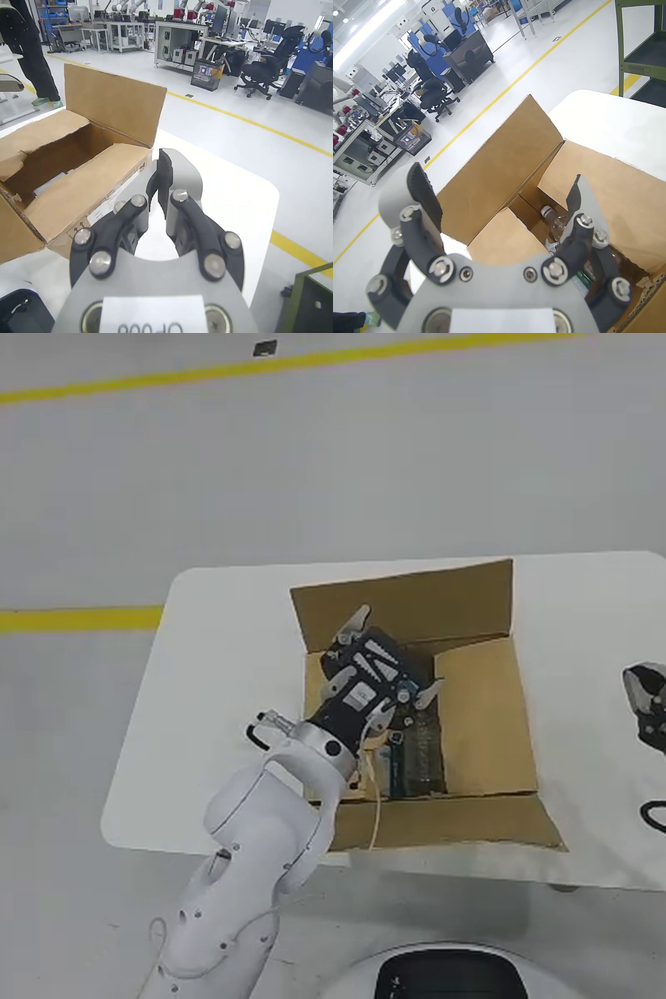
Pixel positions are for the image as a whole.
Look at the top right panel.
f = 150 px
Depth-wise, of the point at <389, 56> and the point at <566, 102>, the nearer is the point at <566, 102>.
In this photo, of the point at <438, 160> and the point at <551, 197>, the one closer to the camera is the point at <551, 197>.
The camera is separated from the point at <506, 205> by 1.0 feet.
